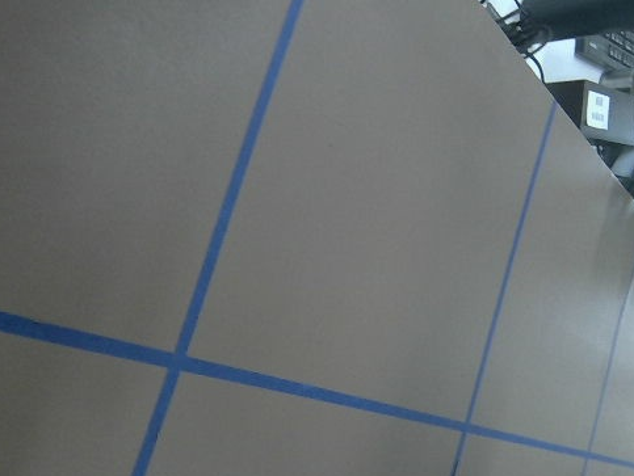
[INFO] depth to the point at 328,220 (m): 0.470
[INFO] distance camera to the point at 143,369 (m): 0.367
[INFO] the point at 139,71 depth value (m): 0.350
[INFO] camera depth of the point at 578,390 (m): 0.853
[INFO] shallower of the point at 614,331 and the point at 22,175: point at 22,175
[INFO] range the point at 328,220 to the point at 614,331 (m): 0.660
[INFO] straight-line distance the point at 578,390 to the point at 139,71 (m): 0.751
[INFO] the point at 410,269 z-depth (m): 0.551
